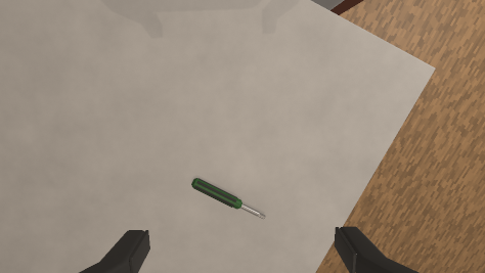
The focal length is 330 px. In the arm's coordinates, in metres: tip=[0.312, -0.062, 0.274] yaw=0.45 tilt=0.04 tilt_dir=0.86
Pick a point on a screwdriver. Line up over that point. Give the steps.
Screwdriver: at (222, 196)
Where the gripper would land: (230, 133)
Error right in the image ≈ -0.013 m
Error up in the image ≈ -0.085 m
Image right, in the arm's axes = (cos(yaw), sin(yaw)) = (cos(0.45), sin(0.45)) = (0.900, 0.435)
Image up, in the arm's axes = (-sin(yaw), cos(yaw)) = (-0.435, 0.900)
Move = error right × image right + error up × image up = -0.013 × (0.900, 0.435) + (-0.085) × (-0.435, 0.900) = (0.025, -0.082) m
Goal = tip + move = (0.312, -0.062) + (0.025, -0.082) = (0.337, -0.144) m
Length of the move = √(0.025² + (-0.082)²) = 0.086 m
Lined up before moving (within 0.02 m)? 0.086 ≥ 0.02, so no
